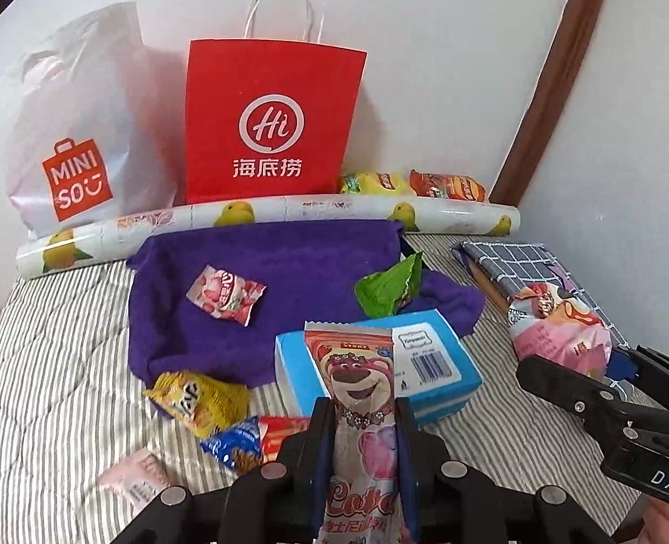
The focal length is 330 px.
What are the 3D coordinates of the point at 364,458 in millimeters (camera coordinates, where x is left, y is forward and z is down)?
(-9, 90, 57)

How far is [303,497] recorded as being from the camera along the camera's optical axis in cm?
6.5

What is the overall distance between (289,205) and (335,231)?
0.243 feet

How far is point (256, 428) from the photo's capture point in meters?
0.208

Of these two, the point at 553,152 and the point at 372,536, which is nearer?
the point at 372,536

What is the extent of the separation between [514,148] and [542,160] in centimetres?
7.5

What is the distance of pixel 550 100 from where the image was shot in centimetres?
55.7

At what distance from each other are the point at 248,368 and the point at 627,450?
0.263 meters

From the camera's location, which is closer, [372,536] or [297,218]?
[372,536]

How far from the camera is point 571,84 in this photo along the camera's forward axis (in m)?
0.512

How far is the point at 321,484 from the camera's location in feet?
0.247

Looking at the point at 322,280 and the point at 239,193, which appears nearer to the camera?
the point at 322,280

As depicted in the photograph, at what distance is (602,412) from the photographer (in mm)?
93

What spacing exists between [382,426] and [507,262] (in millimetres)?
460

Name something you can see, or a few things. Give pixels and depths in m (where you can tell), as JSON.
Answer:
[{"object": "bear-print packet", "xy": [362, 434], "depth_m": 0.095}, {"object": "striped bed", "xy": [44, 380]}]

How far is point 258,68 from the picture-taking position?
0.345 m

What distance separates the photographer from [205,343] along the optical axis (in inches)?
11.61

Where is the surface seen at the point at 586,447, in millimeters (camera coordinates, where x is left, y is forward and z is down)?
(-286, 252, 188)
